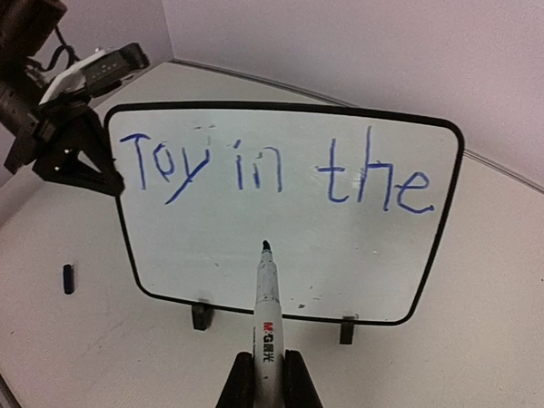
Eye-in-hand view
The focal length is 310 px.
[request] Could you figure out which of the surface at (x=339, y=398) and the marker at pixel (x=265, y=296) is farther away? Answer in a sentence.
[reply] The surface at (x=339, y=398) is deeper.
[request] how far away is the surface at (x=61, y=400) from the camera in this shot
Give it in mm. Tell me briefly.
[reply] Roughly 262 millimeters from the viewpoint.
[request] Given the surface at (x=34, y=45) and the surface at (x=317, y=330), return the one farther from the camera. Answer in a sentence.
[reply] The surface at (x=317, y=330) lies farther out.
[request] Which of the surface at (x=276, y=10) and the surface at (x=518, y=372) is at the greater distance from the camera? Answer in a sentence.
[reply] I'd go with the surface at (x=276, y=10).
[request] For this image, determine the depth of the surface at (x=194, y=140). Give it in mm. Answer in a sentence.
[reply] Its depth is about 243 millimeters.
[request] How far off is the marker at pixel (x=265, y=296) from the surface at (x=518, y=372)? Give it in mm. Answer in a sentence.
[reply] I'd say 375 millimeters.
